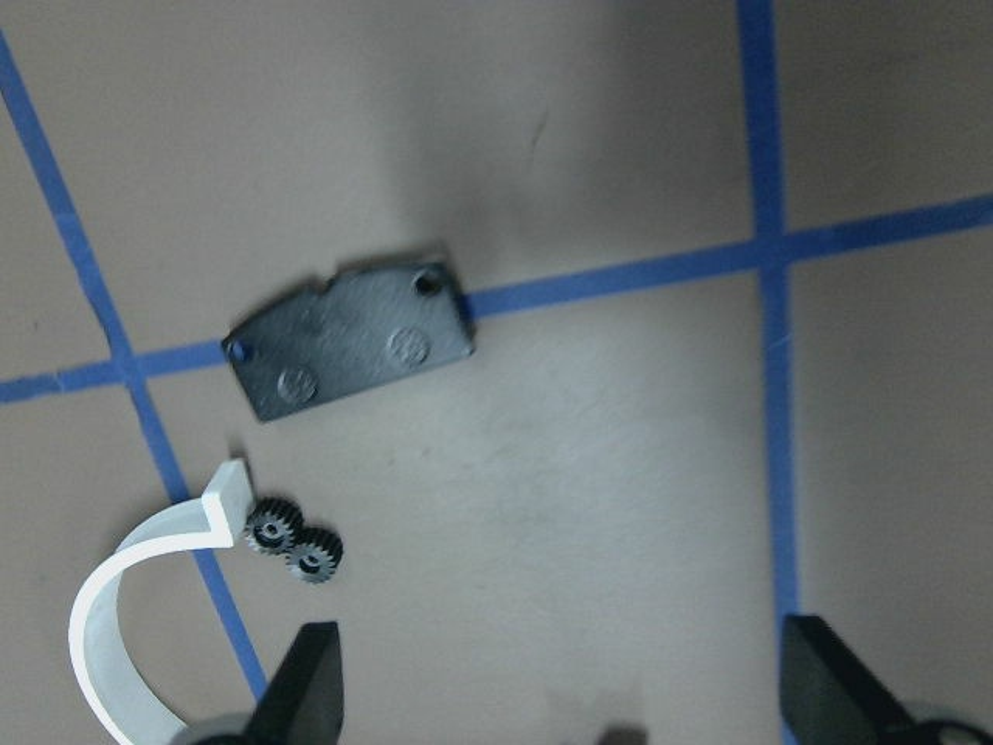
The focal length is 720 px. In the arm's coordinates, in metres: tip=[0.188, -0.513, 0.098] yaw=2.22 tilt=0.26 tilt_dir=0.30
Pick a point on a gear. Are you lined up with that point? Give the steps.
Gear: at (273, 526)
Where the gripper would land: (563, 417)
Error right in the picture ≈ -0.119 m
Error up in the picture ≈ -0.051 m
Picture right, in the arm's axes = (cos(yaw), sin(yaw)) = (cos(2.22), sin(2.22)) = (-0.605, 0.797)
Picture up, in the arm's axes = (-sin(yaw), cos(yaw)) = (-0.797, -0.605)
Move = error right · picture right + error up · picture up = -0.119 · (-0.605, 0.797) + (-0.051) · (-0.797, -0.605) = (0.113, -0.064) m
New position = tip + move = (0.188, -0.513) + (0.113, -0.064) = (0.301, -0.577) m
Distance to move = √(0.113² + (-0.064)²) = 0.130 m
Lined up (within 0.02 m)? 0.130 ≥ 0.02, so no
